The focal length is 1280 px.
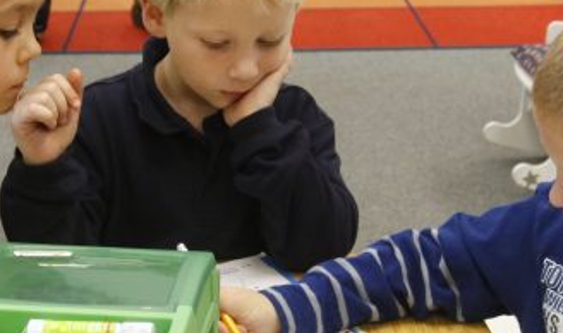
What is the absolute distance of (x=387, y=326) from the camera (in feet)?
4.44

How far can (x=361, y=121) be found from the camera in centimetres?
407

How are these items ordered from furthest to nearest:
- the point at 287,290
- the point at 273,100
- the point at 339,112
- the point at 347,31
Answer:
the point at 347,31
the point at 339,112
the point at 273,100
the point at 287,290

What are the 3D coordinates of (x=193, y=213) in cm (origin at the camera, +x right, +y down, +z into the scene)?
(-12, 6, 166)

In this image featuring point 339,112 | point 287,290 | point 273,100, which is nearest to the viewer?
point 287,290

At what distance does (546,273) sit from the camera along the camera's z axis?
1.37 m

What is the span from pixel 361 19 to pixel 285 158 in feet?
11.9

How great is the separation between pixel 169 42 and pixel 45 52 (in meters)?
3.18

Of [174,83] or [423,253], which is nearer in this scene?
[423,253]

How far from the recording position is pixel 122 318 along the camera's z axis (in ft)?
3.08

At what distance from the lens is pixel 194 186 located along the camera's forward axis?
5.45 ft

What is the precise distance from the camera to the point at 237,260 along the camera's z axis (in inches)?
62.2

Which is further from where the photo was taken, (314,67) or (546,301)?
(314,67)

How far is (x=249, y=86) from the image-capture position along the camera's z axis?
157 cm

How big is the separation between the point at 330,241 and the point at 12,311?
2.19 ft

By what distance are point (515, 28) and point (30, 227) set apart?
3741mm

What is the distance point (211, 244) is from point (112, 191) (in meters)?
0.15

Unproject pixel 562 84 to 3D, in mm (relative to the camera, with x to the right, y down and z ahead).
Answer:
(257, -75, 1204)

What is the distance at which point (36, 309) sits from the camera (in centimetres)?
95

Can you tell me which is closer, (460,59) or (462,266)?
(462,266)

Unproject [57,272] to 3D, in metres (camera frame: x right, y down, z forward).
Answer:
(-0.18, 0.09, 1.03)

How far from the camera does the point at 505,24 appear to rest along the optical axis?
5.05 metres

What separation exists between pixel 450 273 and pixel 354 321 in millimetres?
121
